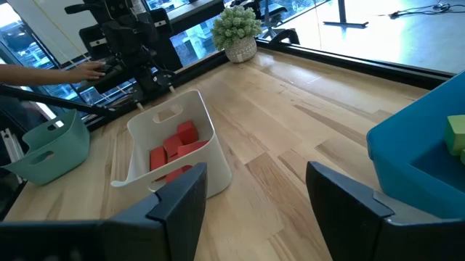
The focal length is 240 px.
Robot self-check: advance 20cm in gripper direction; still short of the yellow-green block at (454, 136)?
no
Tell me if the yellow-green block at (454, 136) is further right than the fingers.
yes
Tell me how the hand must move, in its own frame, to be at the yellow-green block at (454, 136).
right by 19.9cm; down by 2.8cm; forward by 11.3cm
